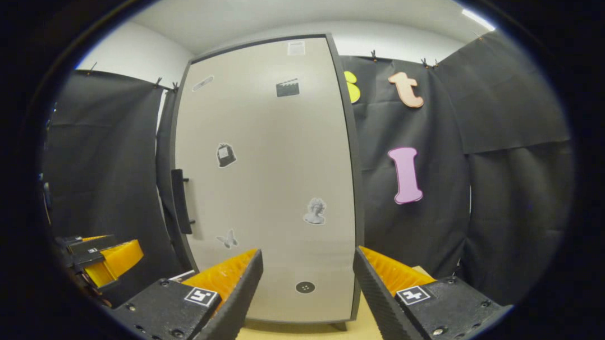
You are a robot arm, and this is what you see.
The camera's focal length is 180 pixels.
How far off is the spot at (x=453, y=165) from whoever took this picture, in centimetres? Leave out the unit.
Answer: 61.3
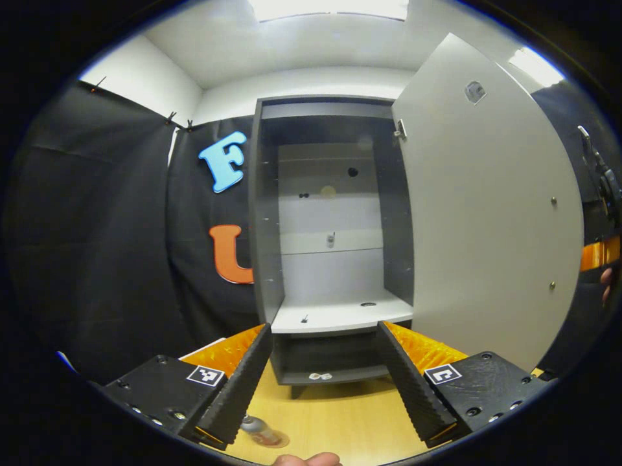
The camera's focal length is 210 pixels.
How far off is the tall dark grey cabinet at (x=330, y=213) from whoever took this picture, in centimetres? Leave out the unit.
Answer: 68.8
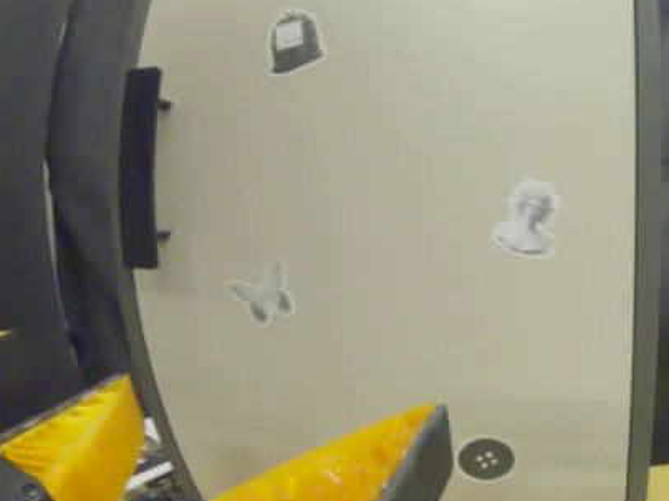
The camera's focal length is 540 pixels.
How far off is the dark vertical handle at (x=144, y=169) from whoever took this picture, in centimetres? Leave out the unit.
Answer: 34.3
